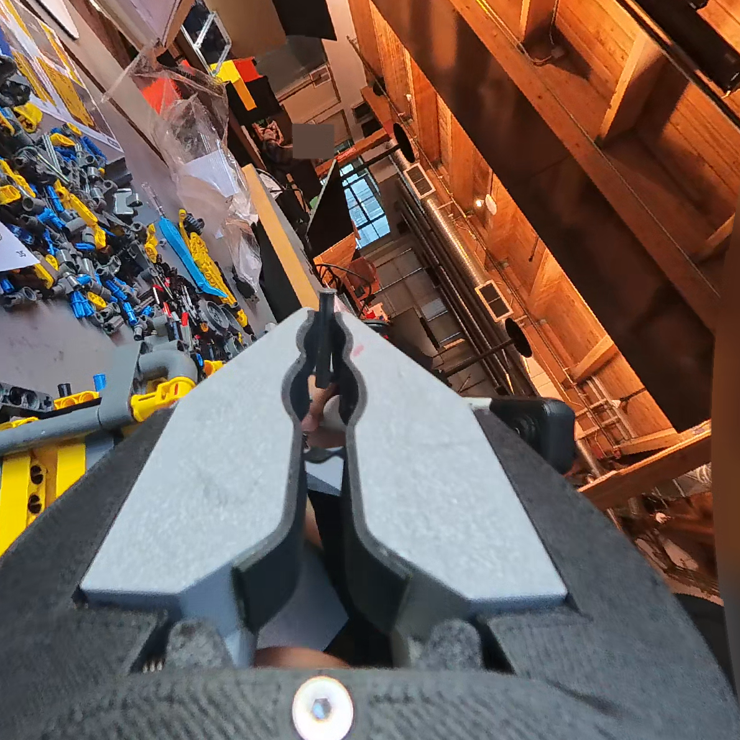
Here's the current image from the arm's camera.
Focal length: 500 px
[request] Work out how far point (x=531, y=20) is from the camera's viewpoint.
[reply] roughly 449.5 cm
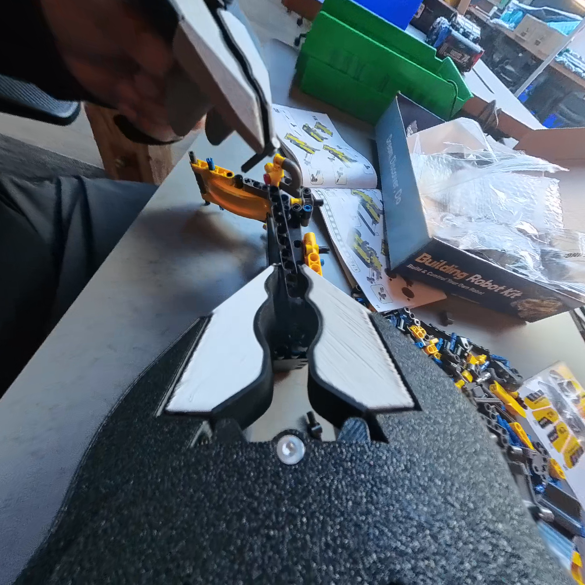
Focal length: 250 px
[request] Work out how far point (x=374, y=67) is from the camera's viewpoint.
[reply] roughly 39.7 cm
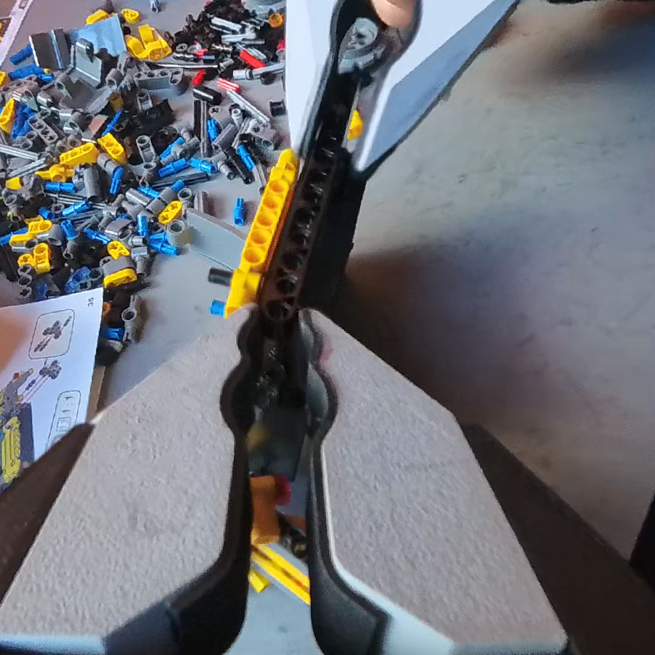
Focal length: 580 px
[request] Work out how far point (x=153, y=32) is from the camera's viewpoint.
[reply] roughly 38.3 cm
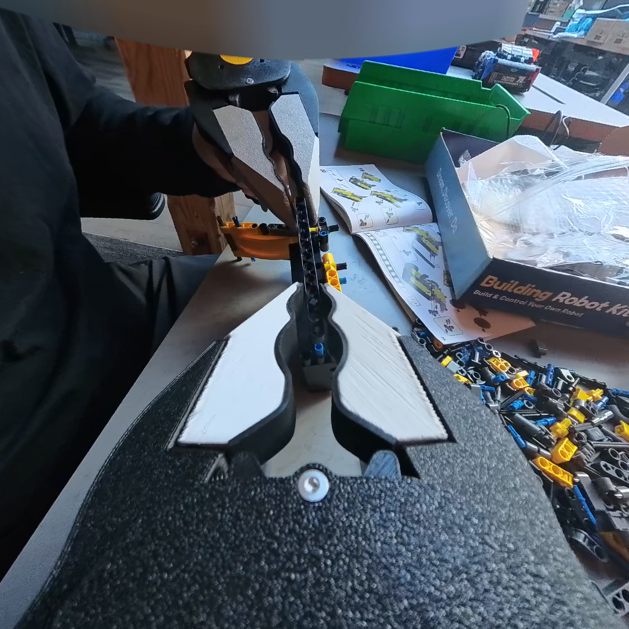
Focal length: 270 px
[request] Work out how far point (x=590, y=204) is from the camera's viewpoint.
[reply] roughly 26.8 cm
